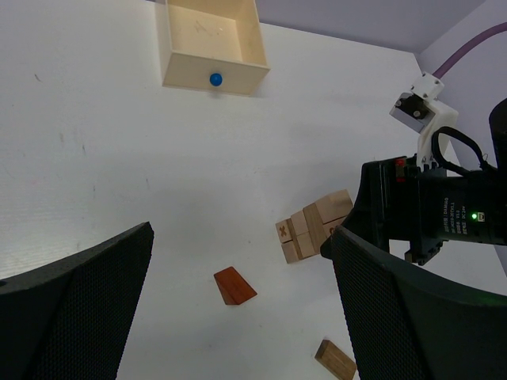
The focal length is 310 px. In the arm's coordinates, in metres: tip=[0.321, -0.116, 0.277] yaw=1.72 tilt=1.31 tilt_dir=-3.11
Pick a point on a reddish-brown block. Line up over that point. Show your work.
Reddish-brown block: pixel (234, 289)
Spot straight below the gripper: (156, 284)
Offset right in the image: about 0.095 m
Offset up in the image: about -0.001 m
Image right, in the arm's axes = (cos(yaw), sin(yaw)) = (cos(1.72), sin(1.72)) = (-0.149, 0.989)
Image up, in the arm's axes = (-sin(yaw), cos(yaw)) = (-0.989, -0.149)
Move = offset right * image right + offset up * image up = 0.095 * (-0.149, 0.989) + (-0.001) * (-0.989, -0.149) = (-0.013, 0.094) m
Goal = tip + move = (0.321, -0.116) + (-0.013, 0.094) = (0.308, -0.022) m
Distance to move = sqrt((-0.013)^2 + 0.094^2) = 0.095 m
Already lined up (within 0.02 m)? 0.095 >= 0.02, so no
